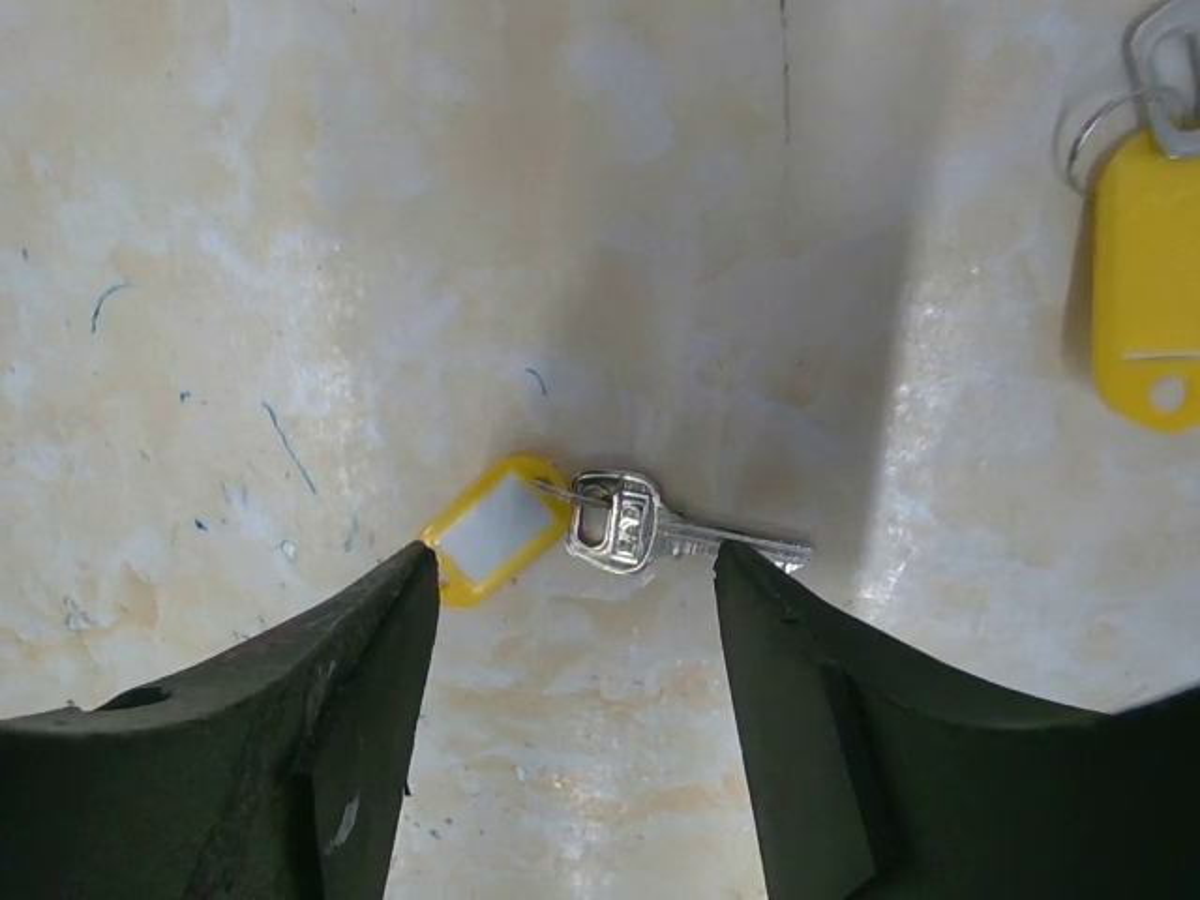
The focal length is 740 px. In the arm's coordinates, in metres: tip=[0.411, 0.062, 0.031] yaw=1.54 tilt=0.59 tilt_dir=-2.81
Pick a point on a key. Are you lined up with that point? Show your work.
Key: at (619, 539)
Spot straight below the gripper: (598, 524)
Gap right in the picture ≈ 0.004 m
Gap up in the picture ≈ -0.003 m
Picture right, in the arm's axes = (cos(yaw), sin(yaw)) = (cos(1.54), sin(1.54)) = (0.031, 1.000)
Picture up, in the arm's axes = (-sin(yaw), cos(yaw)) = (-1.000, 0.031)
Move = gap right × picture right + gap up × picture up = 0.004 × (0.031, 1.000) + (-0.003) × (-1.000, 0.031) = (0.003, 0.004) m
Goal = tip + move = (0.411, 0.062) + (0.003, 0.004) = (0.414, 0.066) m
Distance to move = √(0.003² + 0.004²) = 0.005 m
Lined up (within 0.02 m)? 0.005 < 0.02, so yes
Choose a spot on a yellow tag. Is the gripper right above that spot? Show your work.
Yellow tag: at (501, 524)
Spot straight below the gripper: (598, 524)
Gap right in the picture ≈ -0.023 m
Gap up in the picture ≈ -0.002 m
Picture right, in the arm's axes = (cos(yaw), sin(yaw)) = (cos(1.54), sin(1.54)) = (0.031, 1.000)
Picture up, in the arm's axes = (-sin(yaw), cos(yaw)) = (-1.000, 0.031)
Move = gap right × picture right + gap up × picture up = -0.023 × (0.031, 1.000) + (-0.002) × (-1.000, 0.031) = (0.001, -0.023) m
Goal = tip + move = (0.411, 0.062) + (0.001, -0.023) = (0.412, 0.039) m
Distance to move = √(0.001² + (-0.023)²) = 0.023 m
Lined up (within 0.02 m)? 0.023 ≥ 0.02, so no
